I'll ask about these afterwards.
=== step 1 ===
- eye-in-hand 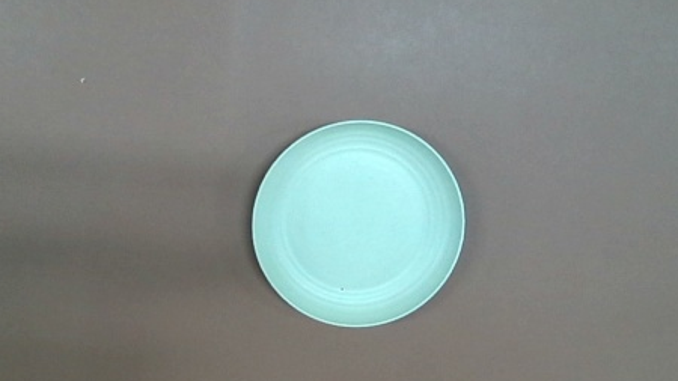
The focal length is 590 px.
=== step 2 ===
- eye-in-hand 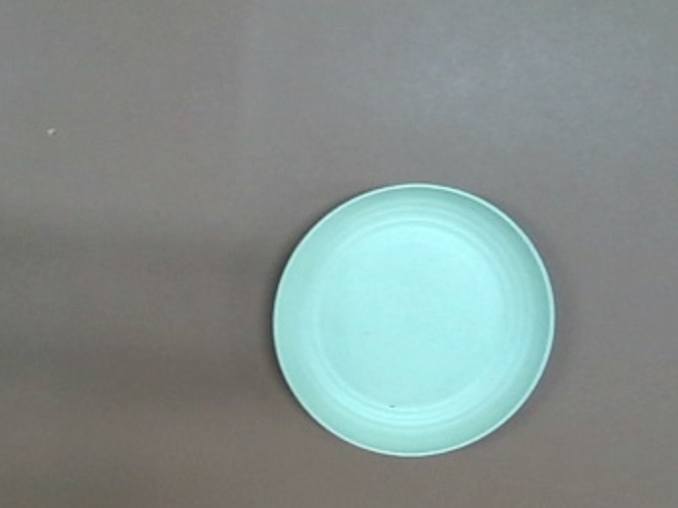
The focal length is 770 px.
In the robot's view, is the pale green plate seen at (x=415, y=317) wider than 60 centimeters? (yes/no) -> no
